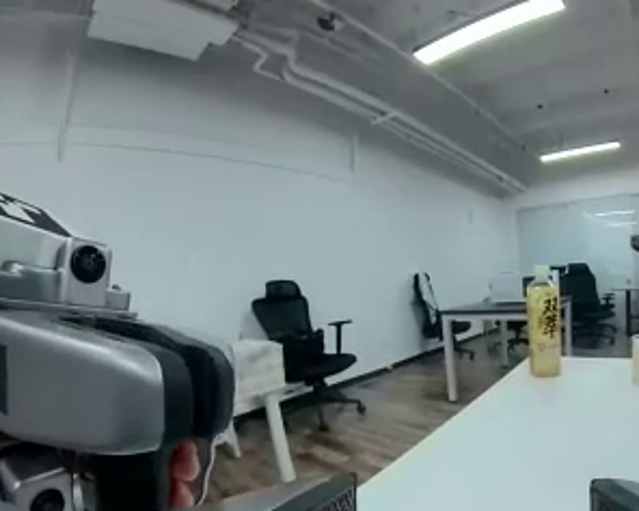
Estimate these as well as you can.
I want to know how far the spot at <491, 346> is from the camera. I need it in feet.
11.8 feet.
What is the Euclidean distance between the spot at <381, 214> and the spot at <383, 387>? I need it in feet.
5.9 feet.
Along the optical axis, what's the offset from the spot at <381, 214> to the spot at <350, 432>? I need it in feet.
-4.9 feet.
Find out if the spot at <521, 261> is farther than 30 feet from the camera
Nope.
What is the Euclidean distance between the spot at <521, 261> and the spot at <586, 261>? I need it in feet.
3.8 feet.
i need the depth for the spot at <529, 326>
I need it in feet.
1.6 feet.
